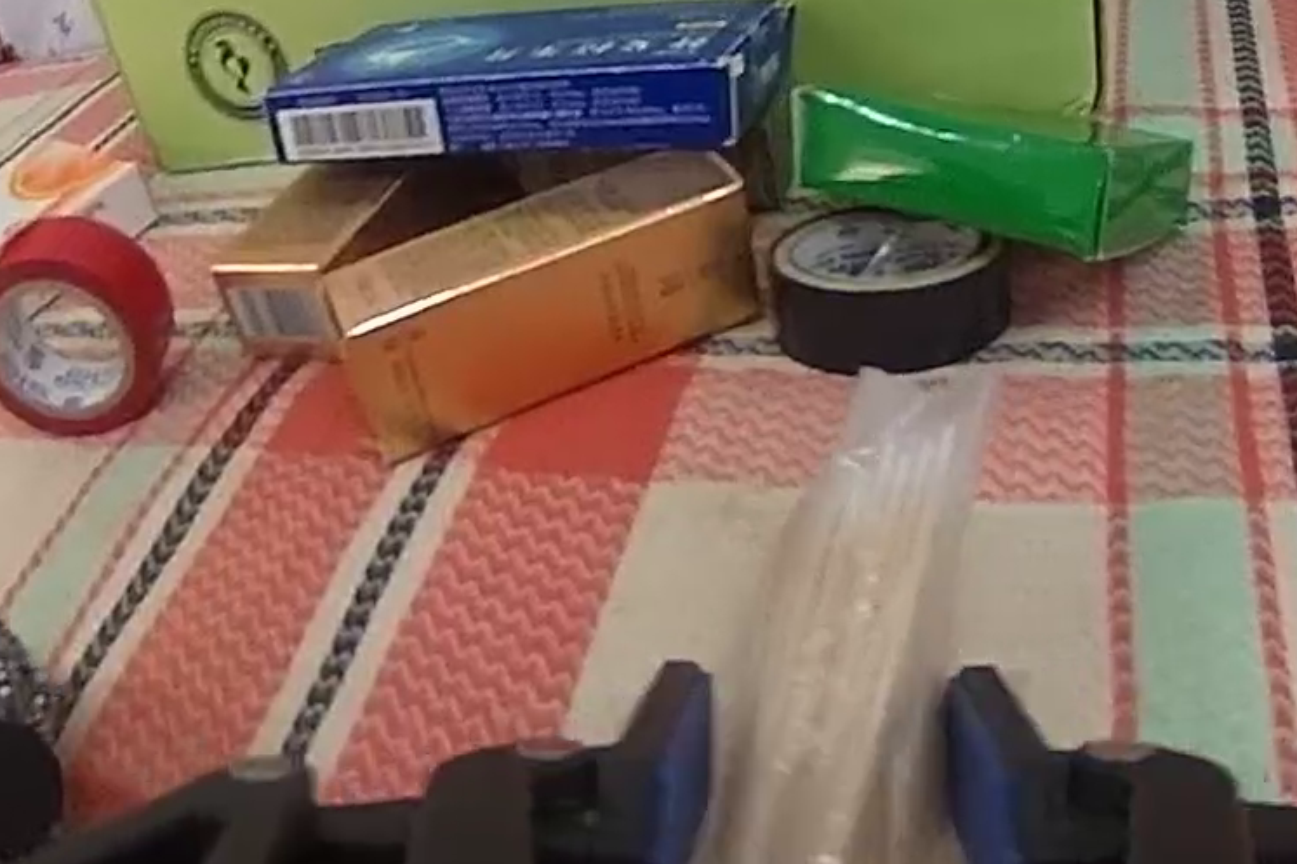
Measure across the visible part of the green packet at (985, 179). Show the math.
Real span ~ 2.0 cm
Edge pixels: (978, 226), (995, 116)
Apparent span = sqrt((995 - 978)**2 + (226 - 116)**2) = 111 px
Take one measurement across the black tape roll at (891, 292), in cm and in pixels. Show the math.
Real span ~ 4.4 cm
Edge pixels: (772, 291), (1009, 291)
Apparent span = 1009 - 772 = 237 px
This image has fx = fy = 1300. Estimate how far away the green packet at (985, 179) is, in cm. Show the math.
Distance from the camera = focal length * real span / apparent span = 1300 * 2.0 / 111 = 23.4 cm
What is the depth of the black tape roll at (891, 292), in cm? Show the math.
Distance from the camera = focal length * real span / apparent span = 1300 * 4.4 / 237 = 24.1 cm
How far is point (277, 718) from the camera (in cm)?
18.4
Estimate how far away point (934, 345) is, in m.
0.24
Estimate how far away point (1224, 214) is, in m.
0.27
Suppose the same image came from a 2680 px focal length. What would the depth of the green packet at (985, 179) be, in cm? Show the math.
Distance from the camera = focal length * real span / apparent span = 2680 * 2.0 / 111 = 48.3 cm
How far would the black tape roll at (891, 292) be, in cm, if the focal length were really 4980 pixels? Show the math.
Distance from the camera = focal length * real span / apparent span = 4980 * 4.4 / 237 = 92.5 cm
